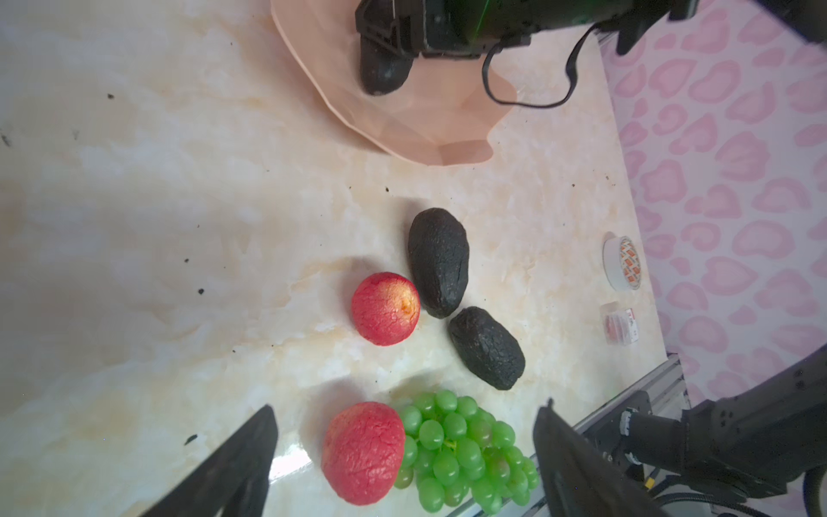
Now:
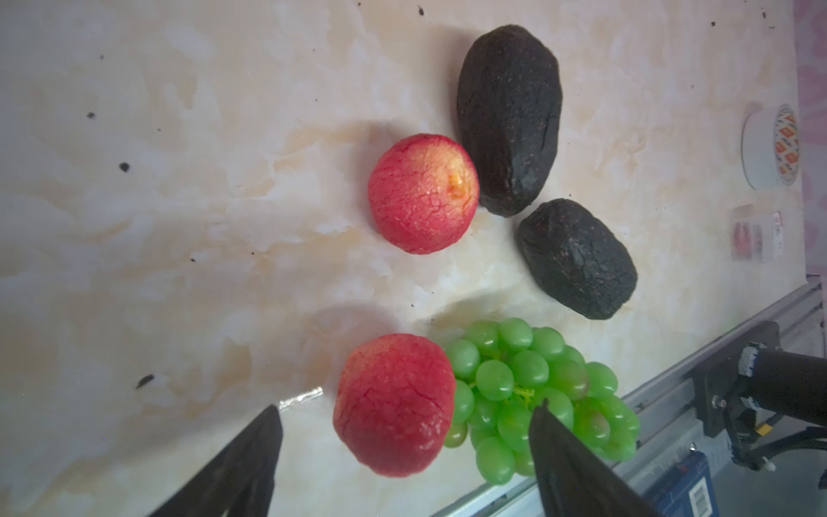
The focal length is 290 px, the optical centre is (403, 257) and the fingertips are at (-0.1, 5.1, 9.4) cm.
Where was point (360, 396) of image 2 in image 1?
[344, 444]
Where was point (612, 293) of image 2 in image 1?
[508, 371]
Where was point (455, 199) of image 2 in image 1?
[406, 314]
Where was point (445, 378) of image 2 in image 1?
[398, 431]
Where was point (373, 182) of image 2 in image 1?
[355, 300]
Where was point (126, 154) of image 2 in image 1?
[203, 283]
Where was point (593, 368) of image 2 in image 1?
[498, 424]
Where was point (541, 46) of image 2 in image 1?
[456, 221]
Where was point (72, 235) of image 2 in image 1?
[162, 335]
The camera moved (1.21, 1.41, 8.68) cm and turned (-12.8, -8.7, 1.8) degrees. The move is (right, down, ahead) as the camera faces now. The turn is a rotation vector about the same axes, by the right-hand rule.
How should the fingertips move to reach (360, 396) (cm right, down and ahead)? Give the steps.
Match in image 1: (344, 444)
Lens distortion: small
Corrected for the turn = (344, 444) rotated by (12.8, 8.7, -1.8) degrees = (397, 361)
Shift in x = 397 - 360 = 37 px
Pixels from centre = 397 - 403 = -6 px
Depth = (focal length * move right - pixels from centre * move ahead) / shift = (290 * 1.21 - (-6) * 8.68) / 37 = (350.9 - (-52.08)) / 37 = 402.98 / 37 = 10.9 cm
Right of the camera: about -1.6 cm
Down from the camera: about 4.9 cm
From the fingertips = (right, down, depth) - fingertips = (-1.6, 4.9, 10.9) - (-0.1, 5.1, 9.4) = (-1.5, -0.2, 1.5) cm
If I closed now, would that point be between the fingertips? maybe
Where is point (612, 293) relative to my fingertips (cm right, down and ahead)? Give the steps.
Match in image 1: (508, 371)
Lens distortion: small
Corrected for the turn = (508, 371) rotated by (12.8, 8.7, -1.8) degrees = (556, 302)
Shift in x = 556 - 612 = -56 px
Pixels from centre = 556 - 403 = 153 px
Depth = (focal length * move right - pixels from centre * move ahead) / shift = (290 * 1.21 - 153 * 8.68) / (-56) = (350.9 - 1328.04) / (-56) = -977.14 / (-56) = 17.4 cm
Right of the camera: about 12.6 cm
Down from the camera: about 2.0 cm
From the fingertips = (right, down, depth) - fingertips = (12.6, 2.0, 17.4) - (-0.1, 5.1, 9.4) = (12.7, -3.1, 8.0) cm
If I closed now, would that point be between the fingertips? no
